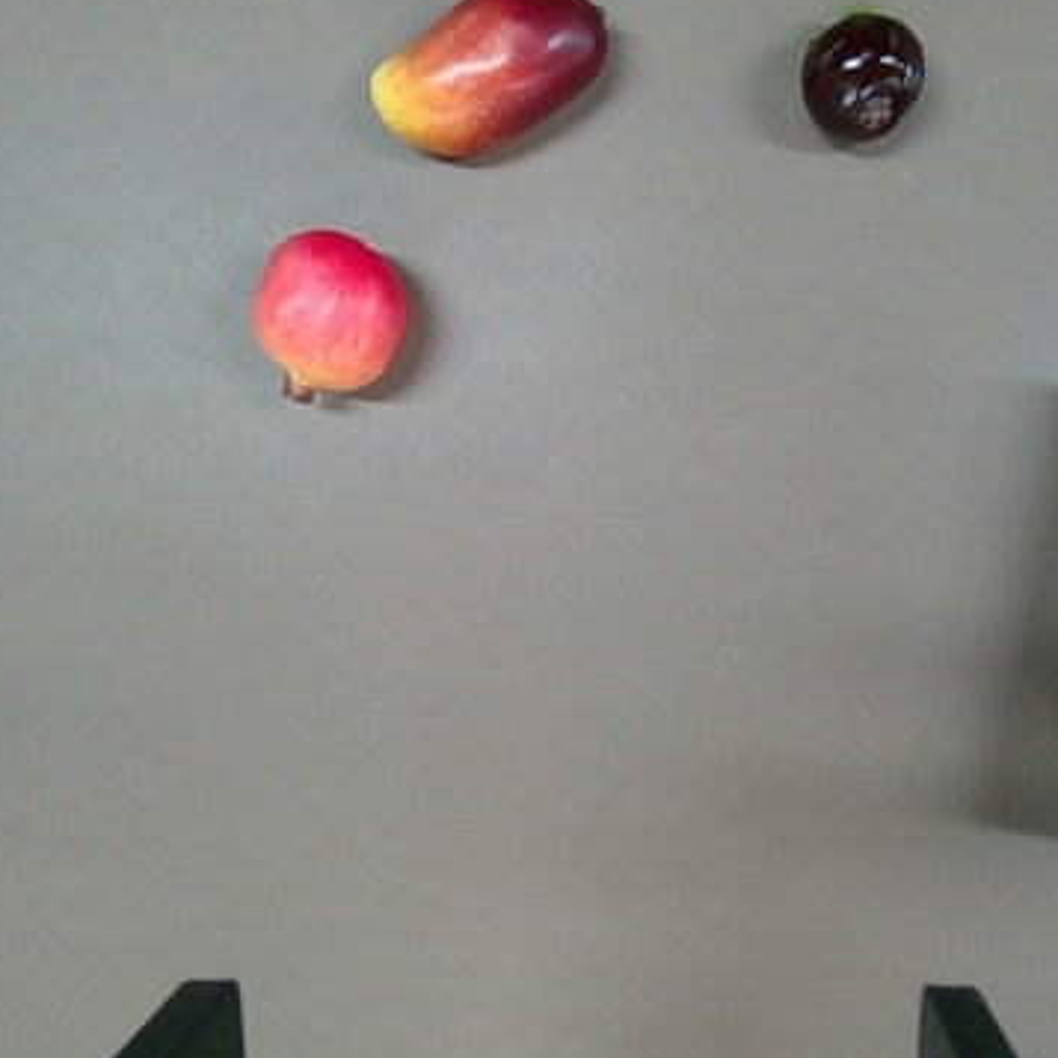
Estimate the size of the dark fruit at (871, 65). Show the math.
True size ~ 6.0 cm
Endpoints: (815, 122), (907, 30)
Apparent size = sqrt((907 - 815)**2 + (122 - 30)**2) = 130 px
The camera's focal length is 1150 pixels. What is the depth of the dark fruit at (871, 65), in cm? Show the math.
Depth = focal length * true size / apparent size = 1150 * 6.0 / 130 = 53.1 cm
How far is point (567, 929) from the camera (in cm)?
67.7
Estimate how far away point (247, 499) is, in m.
0.644
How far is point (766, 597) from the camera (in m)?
0.646
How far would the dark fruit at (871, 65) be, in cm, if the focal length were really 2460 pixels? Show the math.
Depth = focal length * true size / apparent size = 2460 * 6.0 / 130 = 113.5 cm
